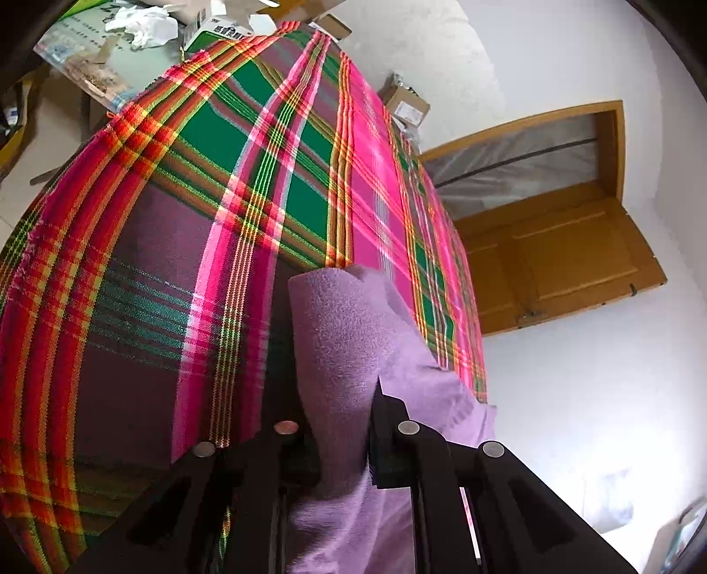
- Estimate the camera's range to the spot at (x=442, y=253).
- 48.0 cm
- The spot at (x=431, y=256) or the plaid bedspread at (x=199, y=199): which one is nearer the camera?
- the plaid bedspread at (x=199, y=199)
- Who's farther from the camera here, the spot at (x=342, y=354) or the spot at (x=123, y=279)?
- the spot at (x=342, y=354)
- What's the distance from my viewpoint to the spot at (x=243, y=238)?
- 11.8 cm
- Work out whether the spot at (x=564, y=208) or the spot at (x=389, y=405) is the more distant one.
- the spot at (x=564, y=208)
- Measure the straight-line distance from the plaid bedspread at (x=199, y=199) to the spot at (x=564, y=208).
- 226.6 cm
